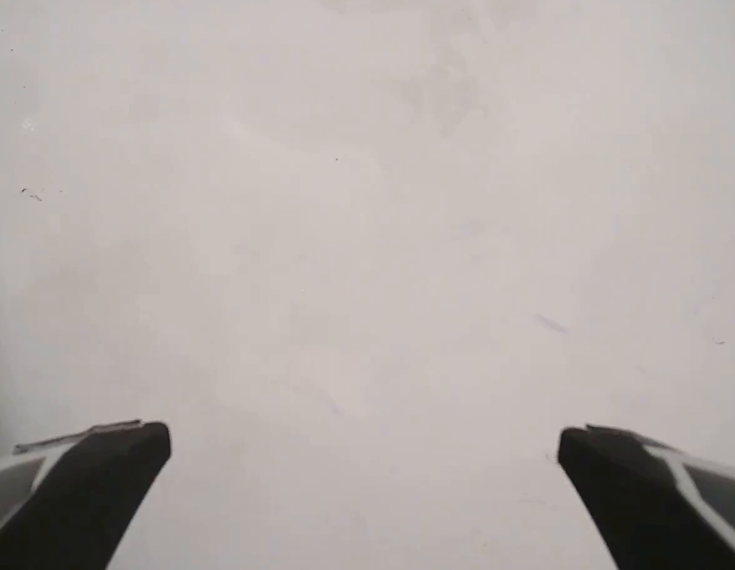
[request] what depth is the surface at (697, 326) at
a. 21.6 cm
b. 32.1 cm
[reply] a
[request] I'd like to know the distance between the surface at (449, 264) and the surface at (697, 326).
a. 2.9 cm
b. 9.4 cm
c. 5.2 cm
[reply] b
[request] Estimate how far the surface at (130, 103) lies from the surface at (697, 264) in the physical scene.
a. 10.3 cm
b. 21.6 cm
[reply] b
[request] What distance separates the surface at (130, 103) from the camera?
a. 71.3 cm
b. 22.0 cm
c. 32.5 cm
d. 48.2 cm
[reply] b
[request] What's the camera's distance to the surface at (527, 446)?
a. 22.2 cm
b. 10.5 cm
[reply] a
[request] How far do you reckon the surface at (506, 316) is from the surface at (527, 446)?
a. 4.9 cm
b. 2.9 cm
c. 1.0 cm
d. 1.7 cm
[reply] a
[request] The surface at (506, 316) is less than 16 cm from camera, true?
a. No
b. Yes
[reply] a
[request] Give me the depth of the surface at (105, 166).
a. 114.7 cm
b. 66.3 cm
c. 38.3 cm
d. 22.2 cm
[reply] d
